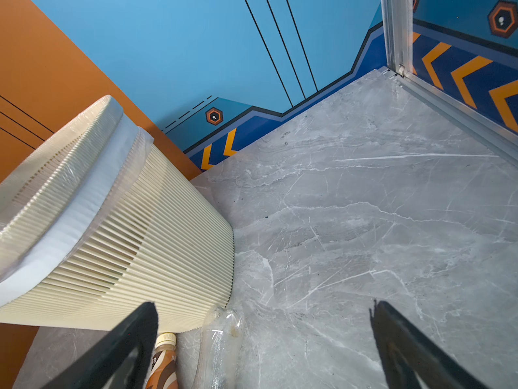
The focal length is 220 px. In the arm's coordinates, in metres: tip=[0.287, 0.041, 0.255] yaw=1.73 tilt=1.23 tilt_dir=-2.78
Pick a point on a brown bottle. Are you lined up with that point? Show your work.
Brown bottle: at (161, 355)
Where the gripper would land if it went straight down: (361, 359)
Offset right in the image ≈ -0.296 m
Offset up in the image ≈ 0.015 m
Image right, in the arm's axes = (cos(yaw), sin(yaw)) = (cos(1.73), sin(1.73)) = (-0.159, 0.987)
Image up, in the arm's axes = (-sin(yaw), cos(yaw)) = (-0.987, -0.159)
Move = offset right × image right + offset up × image up = -0.296 × (-0.159, 0.987) + 0.015 × (-0.987, -0.159) = (0.032, -0.295) m
Goal = tip + move = (0.287, 0.041) + (0.032, -0.295) = (0.319, -0.254) m
Length of the move = √(0.032² + (-0.295)²) = 0.297 m
Lined up (within 0.02 m)? 0.297 ≥ 0.02, so no
